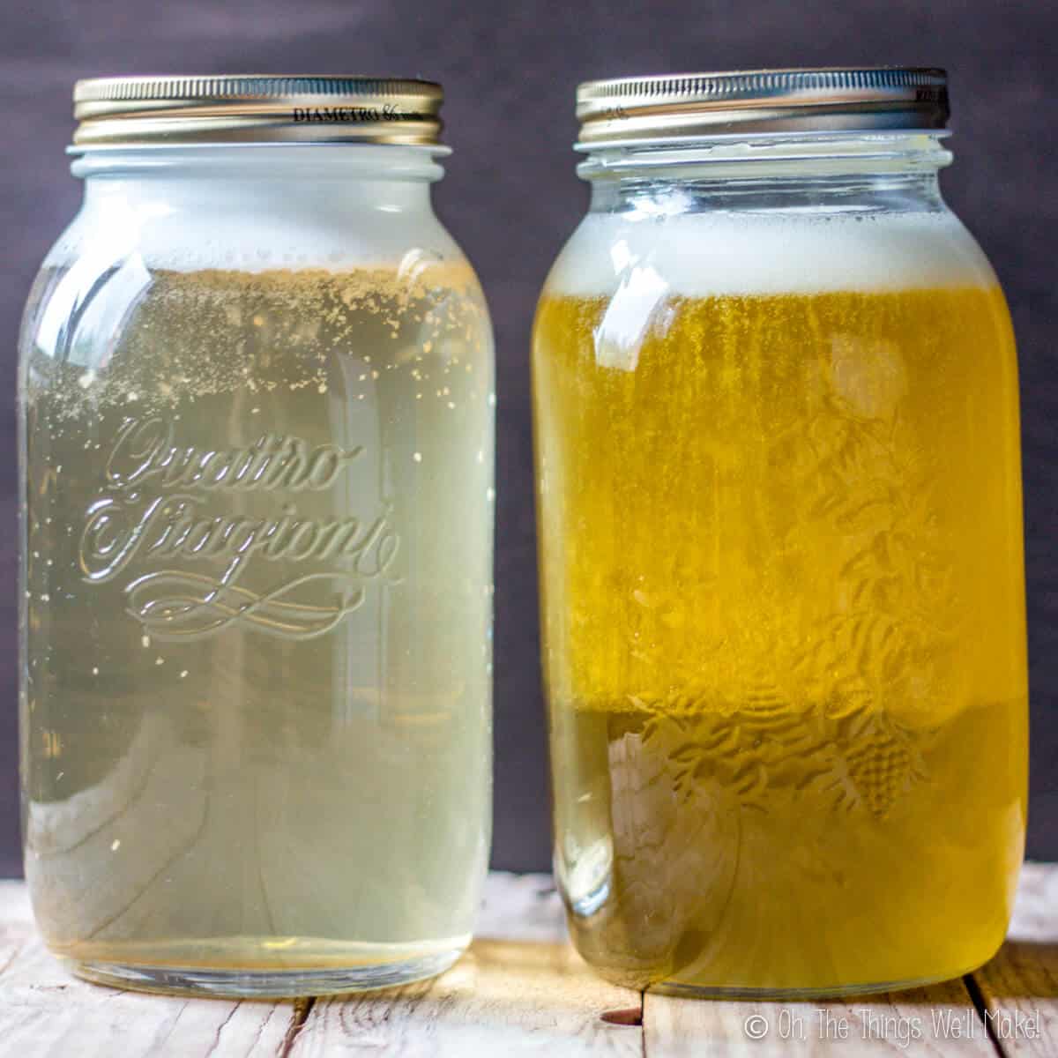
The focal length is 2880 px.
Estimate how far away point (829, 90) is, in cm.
67.7
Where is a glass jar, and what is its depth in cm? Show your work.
Pixel: (781, 540)
Edge pixels: (762, 76), (793, 990)
Apparent size = √((793 − 762)² + (990 − 76)²) = 915 px
Actual size ≈ 21.8 cm
Depth = focal length × actual size ÷ apparent size = 2880 × 21.8 ÷ 915 = 68.6 cm
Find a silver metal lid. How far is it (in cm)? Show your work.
Pixel: (761, 101)
Edge pixels: (577, 111), (945, 95)
Apparent size = √((945 − 577)² + (111 − 95)²) = 368 px
Actual size ≈ 8.7 cm
Depth = focal length × actual size ÷ apparent size = 2880 × 8.7 ÷ 368 = 68.1 cm
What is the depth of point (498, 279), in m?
0.797
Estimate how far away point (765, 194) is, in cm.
69.0
